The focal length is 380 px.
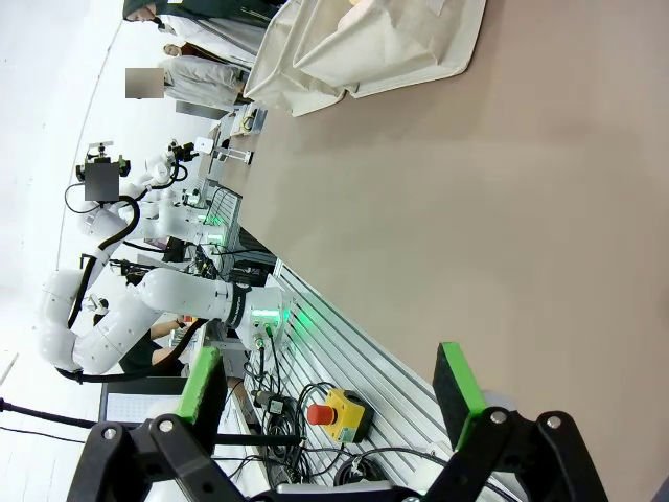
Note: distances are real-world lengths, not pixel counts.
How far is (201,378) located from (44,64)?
5.91 metres

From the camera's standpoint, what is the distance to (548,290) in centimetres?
25.5

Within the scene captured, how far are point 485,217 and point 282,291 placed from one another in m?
0.81

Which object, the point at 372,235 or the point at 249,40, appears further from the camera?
the point at 249,40

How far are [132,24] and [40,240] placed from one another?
129.69 inches

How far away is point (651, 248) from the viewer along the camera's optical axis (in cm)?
18.6

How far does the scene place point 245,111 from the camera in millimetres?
2395

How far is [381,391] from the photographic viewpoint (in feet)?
2.06

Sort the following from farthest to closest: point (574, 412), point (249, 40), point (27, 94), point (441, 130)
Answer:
point (27, 94)
point (249, 40)
point (441, 130)
point (574, 412)

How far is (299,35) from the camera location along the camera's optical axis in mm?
558

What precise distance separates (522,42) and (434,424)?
503mm

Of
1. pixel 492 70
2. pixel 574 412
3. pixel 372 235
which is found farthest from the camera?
pixel 372 235

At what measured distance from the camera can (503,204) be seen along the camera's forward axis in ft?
1.01

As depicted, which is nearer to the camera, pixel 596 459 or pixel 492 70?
pixel 596 459

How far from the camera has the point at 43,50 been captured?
3.49 meters

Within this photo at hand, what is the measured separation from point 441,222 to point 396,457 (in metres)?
0.39

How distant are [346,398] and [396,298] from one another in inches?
13.14

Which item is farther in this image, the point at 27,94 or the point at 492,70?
the point at 27,94

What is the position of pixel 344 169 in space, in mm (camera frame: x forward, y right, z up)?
(585, 14, 140)

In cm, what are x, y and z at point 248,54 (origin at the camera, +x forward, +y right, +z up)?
(182.1, -47.6, 111.1)

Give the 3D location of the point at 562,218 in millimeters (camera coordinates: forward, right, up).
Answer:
(253, 174, 31)

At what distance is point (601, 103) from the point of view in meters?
0.23

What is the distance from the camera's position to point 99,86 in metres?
4.13
